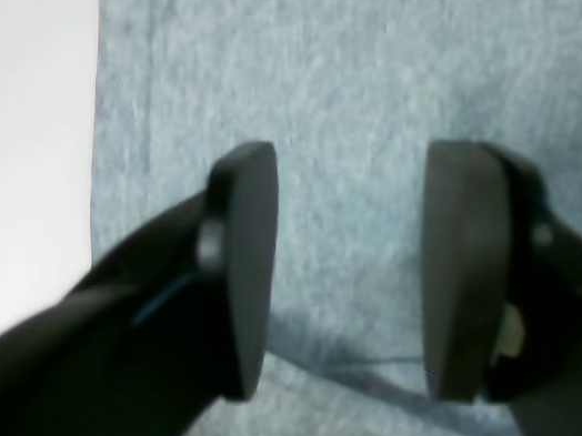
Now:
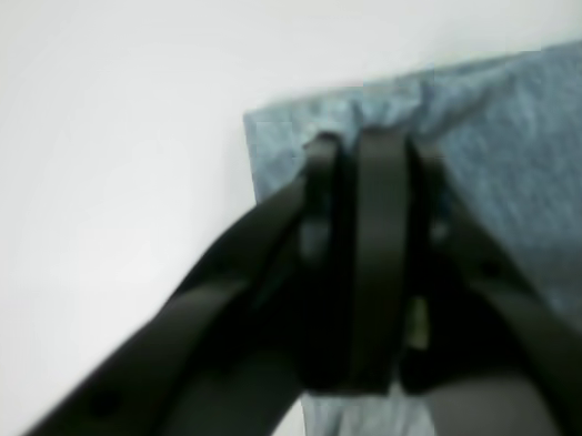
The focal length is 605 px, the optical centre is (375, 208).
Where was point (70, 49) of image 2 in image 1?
out of view
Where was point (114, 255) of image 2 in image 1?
out of view
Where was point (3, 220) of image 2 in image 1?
out of view
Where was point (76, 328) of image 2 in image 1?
out of view
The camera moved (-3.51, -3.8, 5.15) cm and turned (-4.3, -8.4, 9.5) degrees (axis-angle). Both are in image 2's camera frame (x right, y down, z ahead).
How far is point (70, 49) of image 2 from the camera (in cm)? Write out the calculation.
Same point in image 1: out of view, so can't triangulate
Depth by eye ≈ 16.8 cm
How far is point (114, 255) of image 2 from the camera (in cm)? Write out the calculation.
Same point in image 1: out of view, so can't triangulate
Depth by eye ≈ 17.3 cm
